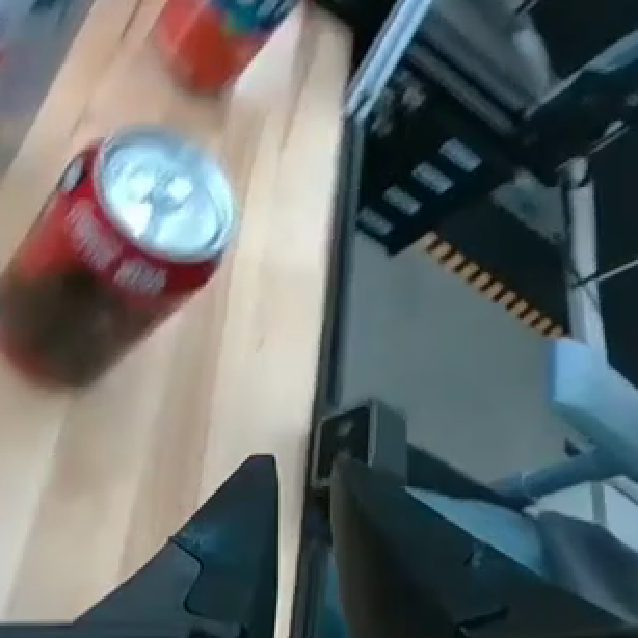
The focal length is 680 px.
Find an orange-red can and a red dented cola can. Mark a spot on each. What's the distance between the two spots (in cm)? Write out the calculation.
Orange-red can: pixel (219, 21), depth ≈ 40.6 cm
Red dented cola can: pixel (121, 250), depth ≈ 22.7 cm
Gap in the image plane ≈ 17.2 cm
Depth gap = 40.6 - 22.7 = 17.9 cm
Straight-line distance = √(gap in the image plane² + depth gap²) = √(17.2² + 17.9²) = 24.8 cm
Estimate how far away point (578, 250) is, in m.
2.170
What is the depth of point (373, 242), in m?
0.798
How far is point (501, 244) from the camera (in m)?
1.945
